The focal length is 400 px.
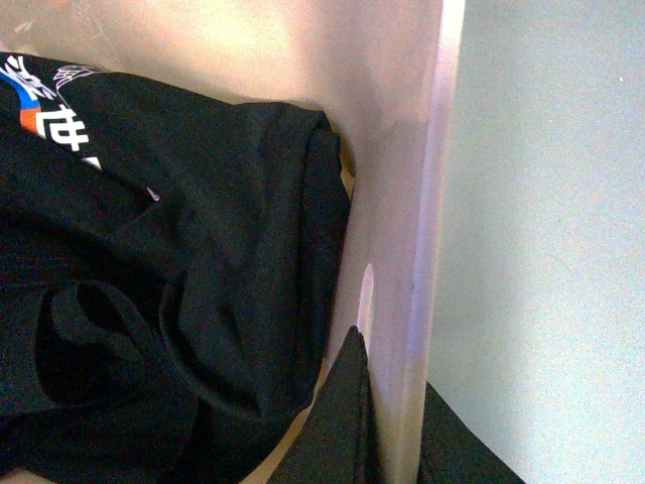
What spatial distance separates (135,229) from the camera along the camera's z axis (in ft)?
0.68

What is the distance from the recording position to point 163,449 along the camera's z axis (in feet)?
0.68

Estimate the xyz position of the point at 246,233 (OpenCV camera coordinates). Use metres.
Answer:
(-0.036, -0.006, 0.189)

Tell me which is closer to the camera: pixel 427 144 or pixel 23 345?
pixel 427 144

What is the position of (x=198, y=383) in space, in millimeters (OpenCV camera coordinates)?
(-60, 66, 193)

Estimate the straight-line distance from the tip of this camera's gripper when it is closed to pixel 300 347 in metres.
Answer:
0.09

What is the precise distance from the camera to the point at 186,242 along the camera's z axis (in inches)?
8.24

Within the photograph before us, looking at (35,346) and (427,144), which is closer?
(427,144)

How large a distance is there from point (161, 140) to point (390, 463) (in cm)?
18.3

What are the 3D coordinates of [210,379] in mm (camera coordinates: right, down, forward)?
(-55, 65, 195)

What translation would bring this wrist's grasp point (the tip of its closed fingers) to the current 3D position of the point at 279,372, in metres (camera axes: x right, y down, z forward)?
(-0.027, 0.033, 0.075)

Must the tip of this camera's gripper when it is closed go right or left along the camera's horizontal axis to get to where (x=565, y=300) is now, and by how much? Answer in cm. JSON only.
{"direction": "right", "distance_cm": 13.9}

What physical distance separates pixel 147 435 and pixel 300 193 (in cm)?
15.2

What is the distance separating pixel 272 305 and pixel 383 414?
0.355 ft

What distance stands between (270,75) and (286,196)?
59mm

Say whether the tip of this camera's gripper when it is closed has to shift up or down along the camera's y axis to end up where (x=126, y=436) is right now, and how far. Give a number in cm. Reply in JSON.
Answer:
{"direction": "down", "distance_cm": 7.8}

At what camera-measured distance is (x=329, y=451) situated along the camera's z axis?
6.3 centimetres

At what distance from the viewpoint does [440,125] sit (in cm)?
6.7

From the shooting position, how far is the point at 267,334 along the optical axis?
0.18 metres

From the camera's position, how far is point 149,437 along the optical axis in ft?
0.69

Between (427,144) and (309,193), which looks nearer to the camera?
(427,144)

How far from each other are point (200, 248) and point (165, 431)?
99 mm

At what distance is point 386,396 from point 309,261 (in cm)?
11.4

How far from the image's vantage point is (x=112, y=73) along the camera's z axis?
21.0 cm

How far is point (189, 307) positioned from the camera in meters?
0.20
